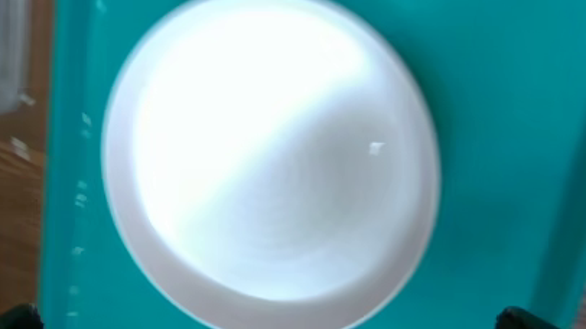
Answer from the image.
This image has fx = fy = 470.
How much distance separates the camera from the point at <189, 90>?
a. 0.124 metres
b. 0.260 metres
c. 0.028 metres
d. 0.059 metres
b
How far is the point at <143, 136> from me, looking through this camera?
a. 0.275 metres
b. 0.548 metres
a
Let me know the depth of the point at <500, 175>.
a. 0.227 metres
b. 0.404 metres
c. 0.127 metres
a
